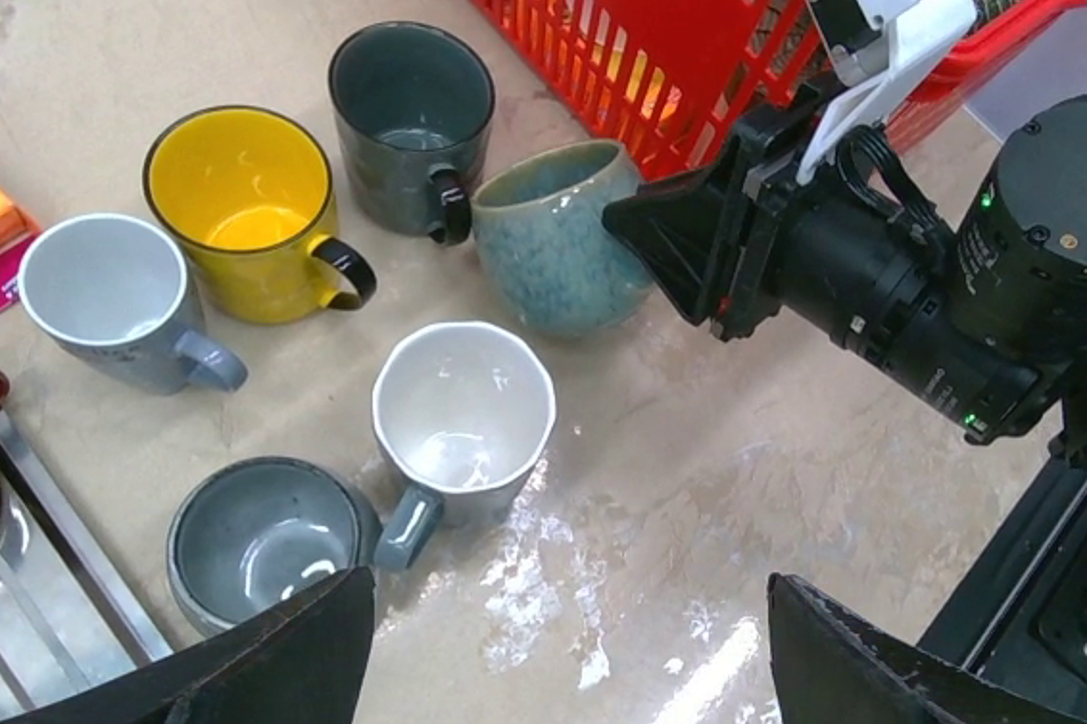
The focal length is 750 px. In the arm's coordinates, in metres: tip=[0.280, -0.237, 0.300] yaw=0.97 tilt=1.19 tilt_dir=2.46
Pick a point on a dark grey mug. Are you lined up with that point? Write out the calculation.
Dark grey mug: pixel (411, 91)
Spot straight below the gripper: (490, 677)
Error right in the image: about -0.068 m
Error up in the image: about 0.342 m
Image right, in the arm's axes = (cos(yaw), sin(yaw)) = (cos(0.97), sin(0.97)) = (0.565, 0.825)
Image up, in the arm's axes = (-sin(yaw), cos(yaw)) = (-0.825, 0.565)
Move = error right * image right + error up * image up = -0.068 * (0.565, 0.825) + 0.342 * (-0.825, 0.565) = (-0.321, 0.137) m
New position = tip + move = (0.280, -0.237) + (-0.321, 0.137) = (-0.041, -0.100) m
Distance to move = sqrt((-0.321)^2 + 0.137^2) = 0.349 m
Lined up (within 0.02 m)? 0.349 >= 0.02, so no
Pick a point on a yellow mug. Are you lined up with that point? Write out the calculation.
Yellow mug: pixel (237, 177)
Spot straight below the gripper: (490, 677)
Error right in the image: about -0.156 m
Error up in the image: about 0.264 m
Image right, in the arm's axes = (cos(yaw), sin(yaw)) = (cos(0.97), sin(0.97)) = (0.565, 0.825)
Image up, in the arm's axes = (-sin(yaw), cos(yaw)) = (-0.825, 0.565)
Move = error right * image right + error up * image up = -0.156 * (0.565, 0.825) + 0.264 * (-0.825, 0.565) = (-0.306, 0.020) m
New position = tip + move = (0.280, -0.237) + (-0.306, 0.020) = (-0.026, -0.217) m
Distance to move = sqrt((-0.306)^2 + 0.020^2) = 0.307 m
Lined up (within 0.02 m)? 0.307 >= 0.02, so no
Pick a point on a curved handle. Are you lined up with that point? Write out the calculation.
Curved handle: pixel (419, 509)
Spot straight below the gripper: (490, 677)
Error right in the image: about -0.040 m
Error up in the image: about 0.065 m
Image right, in the arm's axes = (cos(yaw), sin(yaw)) = (cos(0.97), sin(0.97)) = (0.565, 0.825)
Image up, in the arm's axes = (-sin(yaw), cos(yaw)) = (-0.825, 0.565)
Move = error right * image right + error up * image up = -0.040 * (0.565, 0.825) + 0.065 * (-0.825, 0.565) = (-0.076, 0.004) m
New position = tip + move = (0.280, -0.237) + (-0.076, 0.004) = (0.204, -0.233) m
Distance to move = sqrt((-0.076)^2 + 0.004^2) = 0.076 m
Lined up (within 0.02 m)? 0.076 >= 0.02, so no
